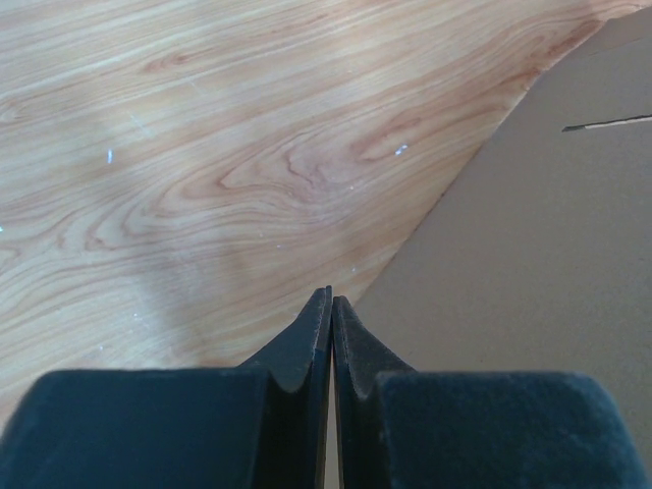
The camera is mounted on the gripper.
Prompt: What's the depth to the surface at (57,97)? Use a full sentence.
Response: Along the camera's viewing axis, the surface at (57,97) is 19.6 centimetres out.

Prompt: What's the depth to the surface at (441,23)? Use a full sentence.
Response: Along the camera's viewing axis, the surface at (441,23) is 24.4 centimetres out.

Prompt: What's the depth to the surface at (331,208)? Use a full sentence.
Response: Along the camera's viewing axis, the surface at (331,208) is 24.2 centimetres out.

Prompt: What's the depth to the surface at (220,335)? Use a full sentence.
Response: Along the camera's viewing axis, the surface at (220,335) is 23.4 centimetres out.

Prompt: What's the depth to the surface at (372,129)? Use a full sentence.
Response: Along the camera's viewing axis, the surface at (372,129) is 24.2 centimetres out.

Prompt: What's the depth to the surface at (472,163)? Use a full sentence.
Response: Along the camera's viewing axis, the surface at (472,163) is 25.7 centimetres out.

